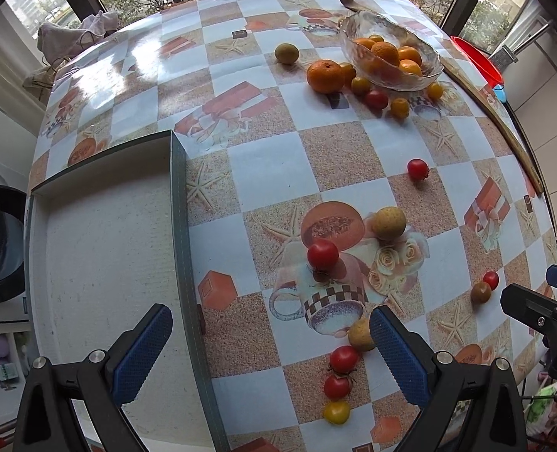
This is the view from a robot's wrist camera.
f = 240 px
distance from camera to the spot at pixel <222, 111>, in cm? Looks like 21.4 cm.
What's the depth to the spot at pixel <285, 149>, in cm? Approximately 20.3 cm.
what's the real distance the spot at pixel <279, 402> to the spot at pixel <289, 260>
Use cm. roughly 12.1 cm
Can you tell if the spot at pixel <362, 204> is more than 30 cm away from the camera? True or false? false
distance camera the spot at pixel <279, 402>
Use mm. The spot at pixel <279, 402> sits about 156 mm away.
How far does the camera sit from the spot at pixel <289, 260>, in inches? That's 7.2 in.
